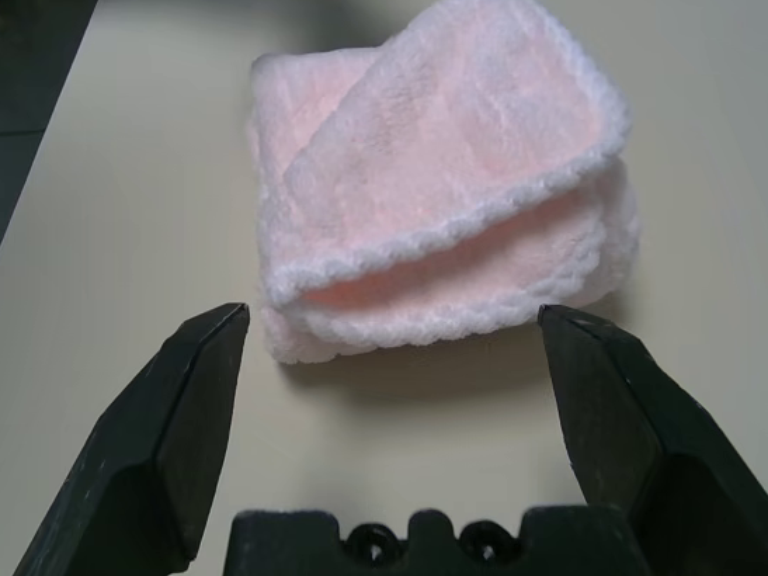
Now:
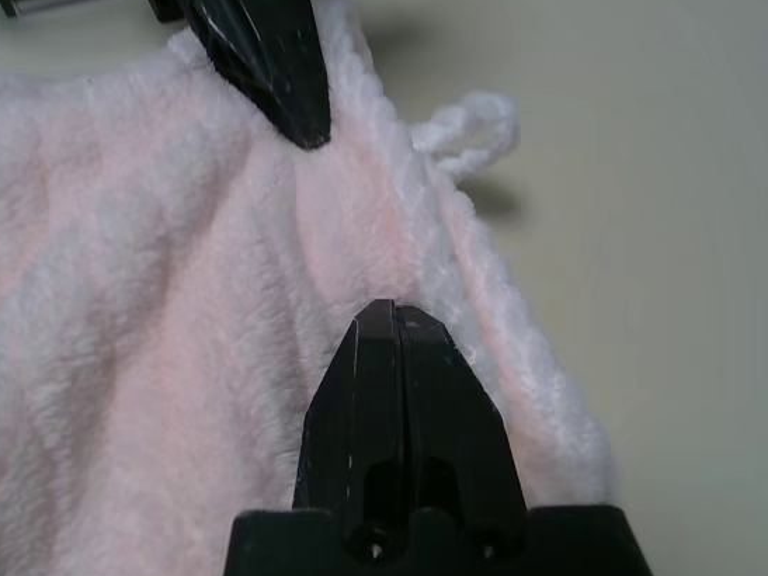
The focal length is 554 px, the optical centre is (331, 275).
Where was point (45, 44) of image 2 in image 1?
[282, 46]
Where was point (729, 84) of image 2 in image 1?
[752, 113]
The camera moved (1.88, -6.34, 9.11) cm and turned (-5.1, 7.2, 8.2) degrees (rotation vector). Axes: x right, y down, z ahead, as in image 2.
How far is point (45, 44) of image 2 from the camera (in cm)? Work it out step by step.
In image 1: (282, 46)
Lens distortion: small
Corrected for the turn = (282, 46) rotated by (5.1, -7.2, -8.2) degrees = (169, -5)
Parallax in x = 169 − 45 = 124 px
Pixels from centre = 169 − 331 = -162 px
Depth = (focal length × move right − pixels from centre × move ahead) / parallax = (554 × 1.88 − (-162) × 9.11) / 124 = (1041.52 − (-1475.82)) / 124 = 2517.34 / 124 = 20.3 cm
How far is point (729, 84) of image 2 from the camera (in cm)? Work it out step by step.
In image 1: (752, 113)
Lens distortion: too large to triangulate
Depth ≈ 18.6 cm
